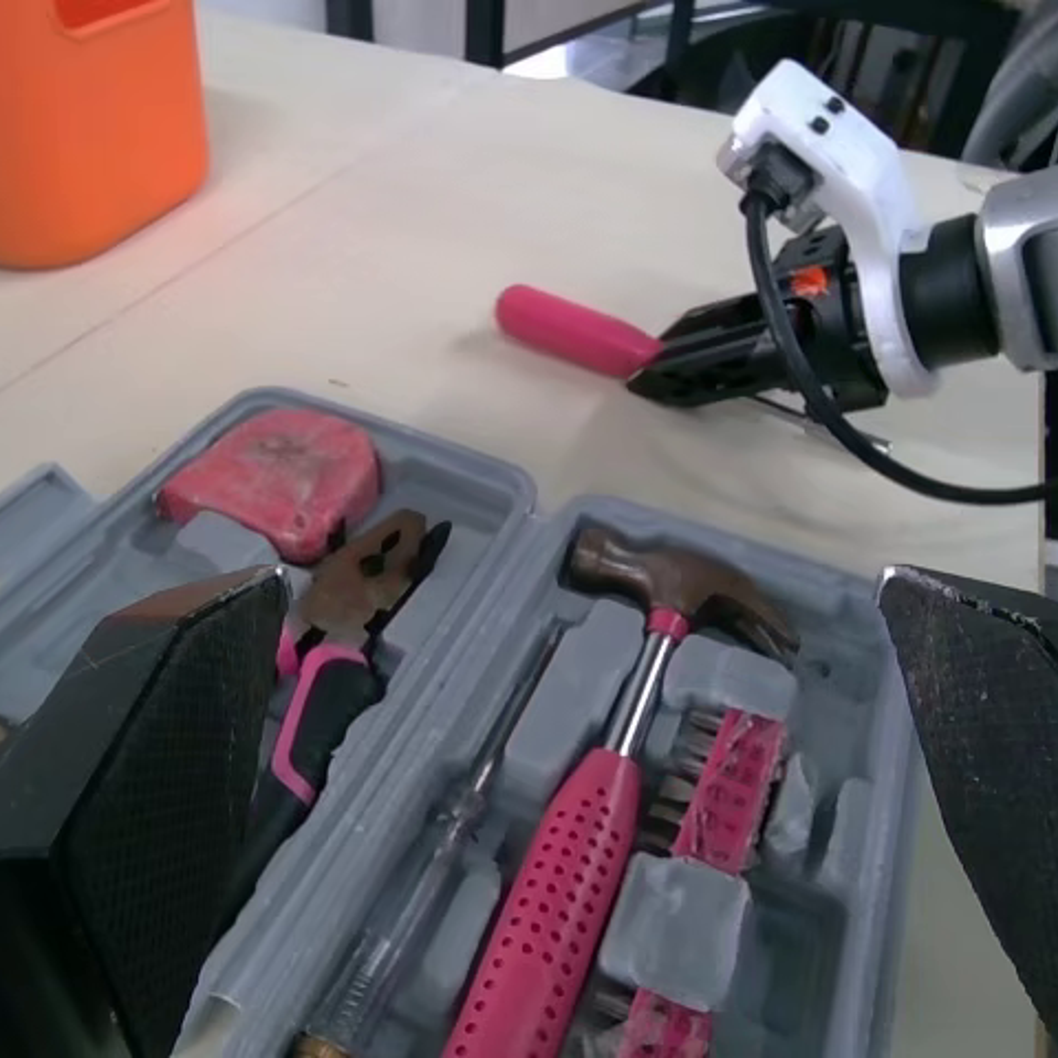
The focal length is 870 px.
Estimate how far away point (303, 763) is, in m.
0.216
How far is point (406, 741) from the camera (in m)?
0.221
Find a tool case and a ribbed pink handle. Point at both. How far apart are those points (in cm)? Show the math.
Tool case: pixel (801, 970), depth ≈ 19.6 cm
Ribbed pink handle: pixel (532, 975), depth ≈ 18.3 cm
Offset in the image plane ≈ 6.2 cm
Depth offset = 19.6 − 18.3 = 1.3 cm
Straight-line distance = √(offset in the image plane² + depth offset²) = √(6.2² + 1.3²) = 6.3 cm
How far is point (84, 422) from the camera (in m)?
0.334
